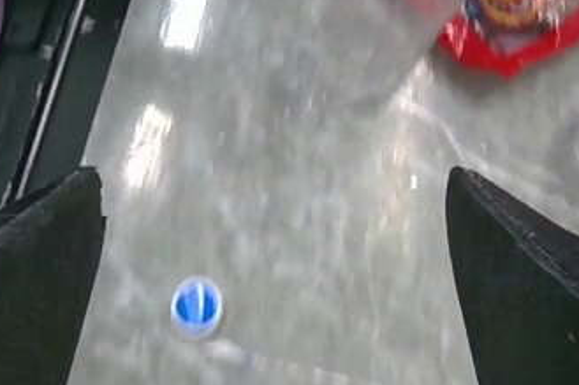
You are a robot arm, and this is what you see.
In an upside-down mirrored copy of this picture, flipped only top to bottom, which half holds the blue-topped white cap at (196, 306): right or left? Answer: Left.
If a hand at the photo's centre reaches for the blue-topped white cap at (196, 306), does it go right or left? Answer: Left.
